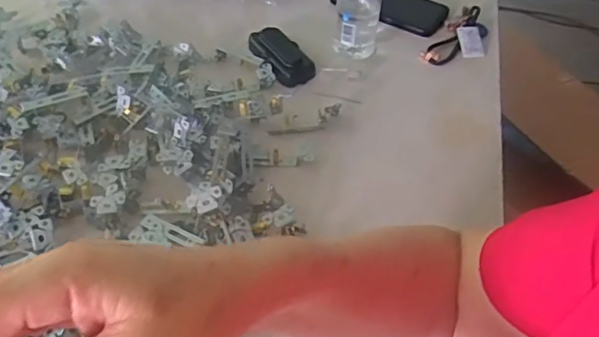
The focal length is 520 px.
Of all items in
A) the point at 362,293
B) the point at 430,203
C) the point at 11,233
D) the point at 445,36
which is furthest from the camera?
the point at 445,36

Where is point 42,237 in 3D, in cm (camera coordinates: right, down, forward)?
(-23.7, 6.3, 48.1)

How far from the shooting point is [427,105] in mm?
652

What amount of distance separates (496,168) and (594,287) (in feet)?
1.030

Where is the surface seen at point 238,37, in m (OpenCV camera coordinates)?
(-0.089, -0.192, 0.754)

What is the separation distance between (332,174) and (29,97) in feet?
1.189

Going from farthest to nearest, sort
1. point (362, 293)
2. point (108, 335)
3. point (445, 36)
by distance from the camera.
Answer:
point (445, 36), point (362, 293), point (108, 335)

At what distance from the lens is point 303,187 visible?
22.22 inches

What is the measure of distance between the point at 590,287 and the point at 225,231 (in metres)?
0.312

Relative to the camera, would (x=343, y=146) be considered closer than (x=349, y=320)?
No

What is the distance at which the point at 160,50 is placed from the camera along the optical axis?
0.713 m

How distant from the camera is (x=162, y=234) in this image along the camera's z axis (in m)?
0.466

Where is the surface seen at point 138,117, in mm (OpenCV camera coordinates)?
(-183, -58, 588)

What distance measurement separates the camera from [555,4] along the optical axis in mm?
2197

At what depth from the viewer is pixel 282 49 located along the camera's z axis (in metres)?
0.687

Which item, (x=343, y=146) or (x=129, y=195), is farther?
(x=343, y=146)

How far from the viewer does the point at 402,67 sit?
2.298 ft

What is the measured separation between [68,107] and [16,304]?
46.7cm

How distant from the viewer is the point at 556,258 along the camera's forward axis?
0.303 meters

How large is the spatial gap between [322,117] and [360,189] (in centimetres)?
9.7

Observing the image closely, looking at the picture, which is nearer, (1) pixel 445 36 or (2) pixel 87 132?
(2) pixel 87 132

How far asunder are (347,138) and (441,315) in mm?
279

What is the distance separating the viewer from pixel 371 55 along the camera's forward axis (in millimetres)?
710
